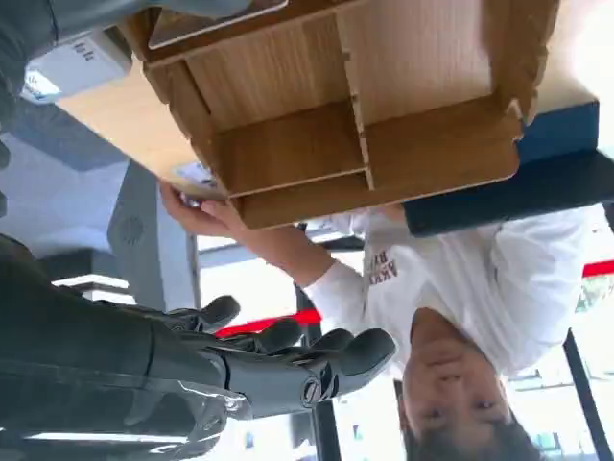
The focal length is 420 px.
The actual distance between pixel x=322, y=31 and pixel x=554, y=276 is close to 53.9 cm.
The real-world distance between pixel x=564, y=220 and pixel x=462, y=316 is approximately 23.3 cm.
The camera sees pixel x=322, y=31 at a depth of 24.6 cm.
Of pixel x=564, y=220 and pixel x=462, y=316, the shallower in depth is pixel x=564, y=220.
